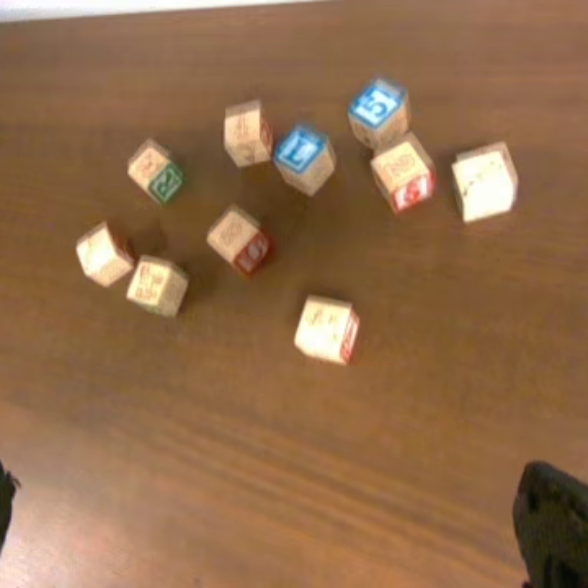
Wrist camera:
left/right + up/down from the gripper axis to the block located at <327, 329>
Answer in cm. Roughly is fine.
right by 4 cm, down by 9 cm
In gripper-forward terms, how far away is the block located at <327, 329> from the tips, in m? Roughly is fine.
approx. 0.22 m
